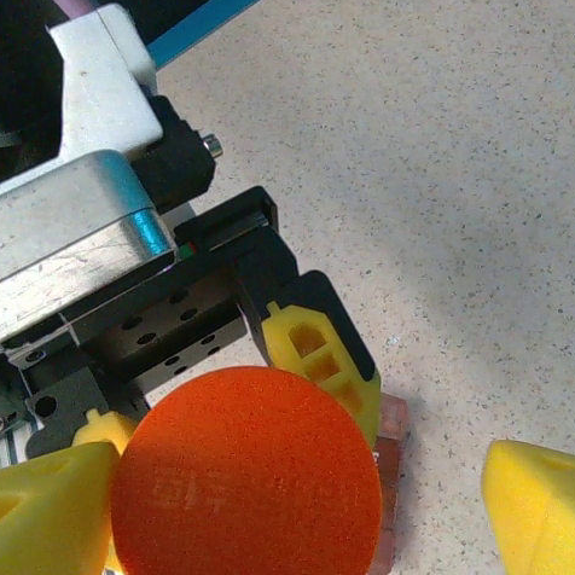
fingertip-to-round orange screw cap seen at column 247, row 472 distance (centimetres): 1.4
